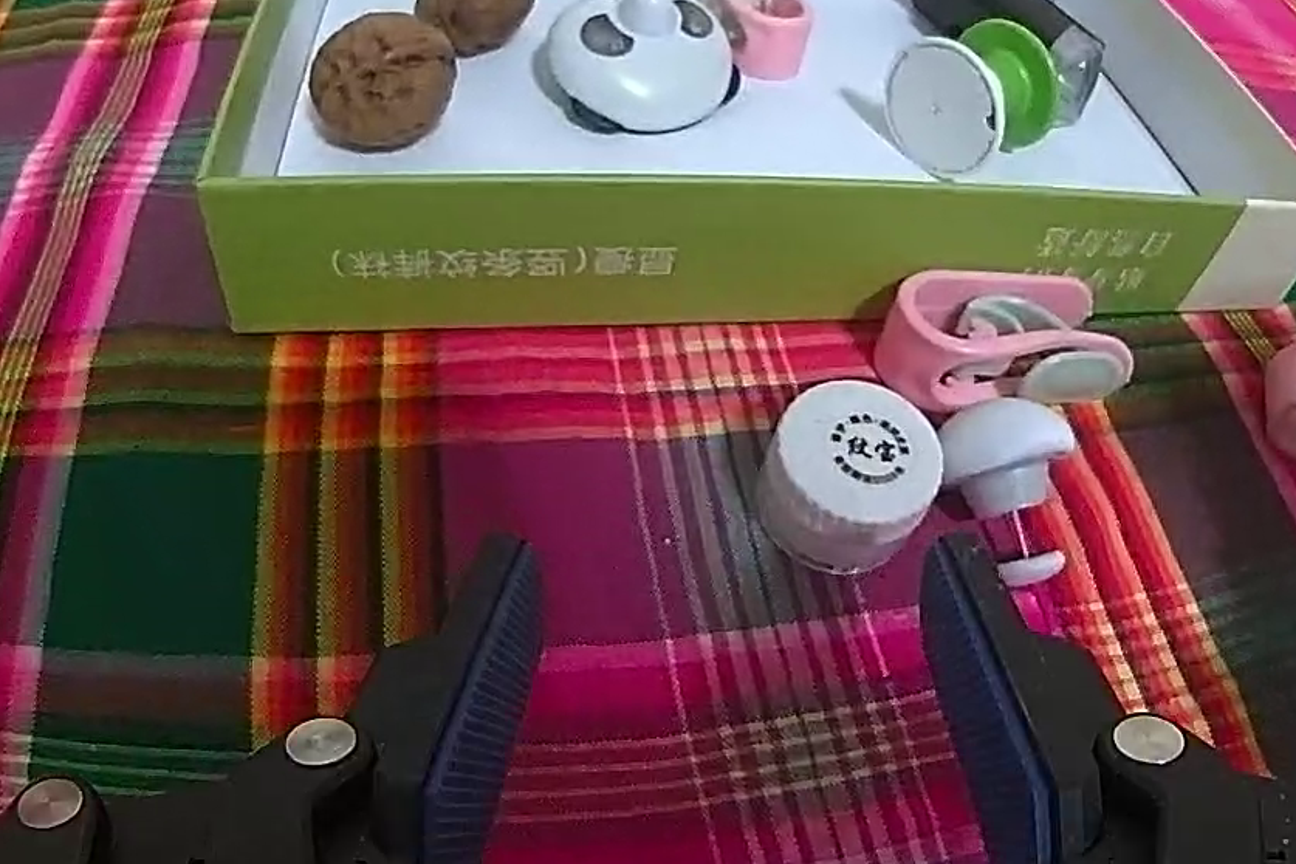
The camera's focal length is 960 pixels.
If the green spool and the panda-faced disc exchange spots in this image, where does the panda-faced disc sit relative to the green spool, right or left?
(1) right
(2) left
1
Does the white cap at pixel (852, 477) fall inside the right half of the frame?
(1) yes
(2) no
1
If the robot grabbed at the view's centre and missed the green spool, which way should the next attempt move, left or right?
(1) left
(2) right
2
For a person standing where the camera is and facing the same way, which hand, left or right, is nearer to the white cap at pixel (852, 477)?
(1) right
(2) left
1
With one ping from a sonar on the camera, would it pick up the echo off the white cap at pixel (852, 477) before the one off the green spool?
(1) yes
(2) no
1
